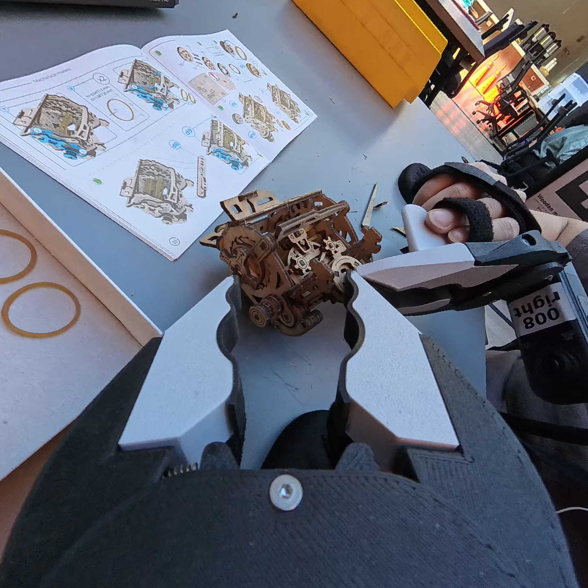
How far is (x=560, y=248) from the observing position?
0.17 meters

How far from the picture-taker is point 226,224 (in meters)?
0.15

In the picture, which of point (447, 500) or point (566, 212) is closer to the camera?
point (447, 500)

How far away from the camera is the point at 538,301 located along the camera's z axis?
0.681 ft

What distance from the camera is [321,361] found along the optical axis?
20.5cm

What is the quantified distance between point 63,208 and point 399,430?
0.651 ft

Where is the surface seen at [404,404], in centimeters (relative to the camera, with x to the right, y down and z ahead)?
(2.8, 2.8, 6.9)

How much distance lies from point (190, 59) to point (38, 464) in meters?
0.33

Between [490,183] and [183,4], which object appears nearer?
[490,183]

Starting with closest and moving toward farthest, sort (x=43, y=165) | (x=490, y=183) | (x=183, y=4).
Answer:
(x=43, y=165)
(x=490, y=183)
(x=183, y=4)

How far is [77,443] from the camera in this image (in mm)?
61

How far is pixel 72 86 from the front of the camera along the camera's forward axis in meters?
0.19

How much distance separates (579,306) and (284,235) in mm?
208

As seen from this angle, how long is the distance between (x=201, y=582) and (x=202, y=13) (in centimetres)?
47.2

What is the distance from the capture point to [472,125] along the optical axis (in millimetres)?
4950

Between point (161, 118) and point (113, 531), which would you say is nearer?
point (113, 531)

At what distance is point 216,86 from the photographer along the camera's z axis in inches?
10.71

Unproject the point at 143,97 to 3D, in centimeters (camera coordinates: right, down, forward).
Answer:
(-11.6, -15.1, 21.7)

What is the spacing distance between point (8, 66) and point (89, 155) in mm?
72

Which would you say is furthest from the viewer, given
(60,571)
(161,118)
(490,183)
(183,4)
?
(183,4)

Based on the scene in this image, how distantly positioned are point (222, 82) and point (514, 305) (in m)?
0.34

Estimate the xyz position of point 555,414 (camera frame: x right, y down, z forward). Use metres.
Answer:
(0.236, 0.110, 0.246)

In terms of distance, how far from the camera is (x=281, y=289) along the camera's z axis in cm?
14.4
